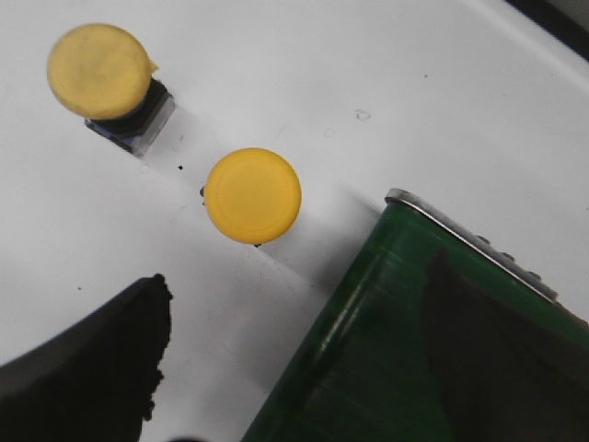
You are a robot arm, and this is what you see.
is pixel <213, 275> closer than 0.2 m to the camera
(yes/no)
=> No
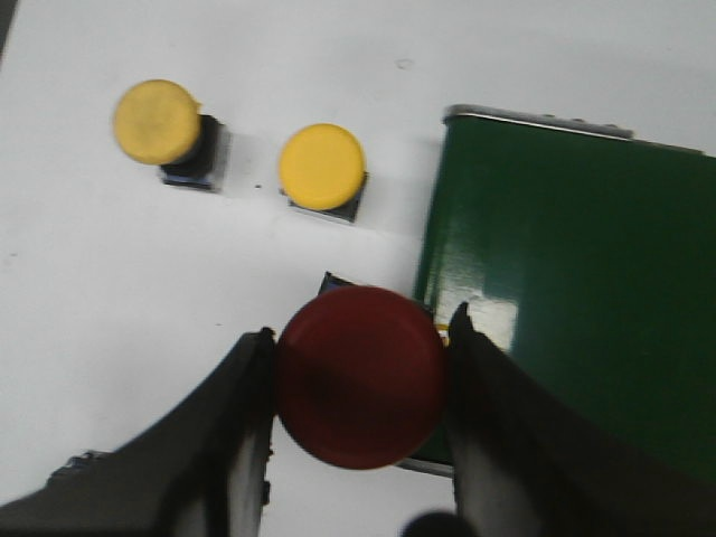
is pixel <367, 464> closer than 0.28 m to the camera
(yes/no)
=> Yes
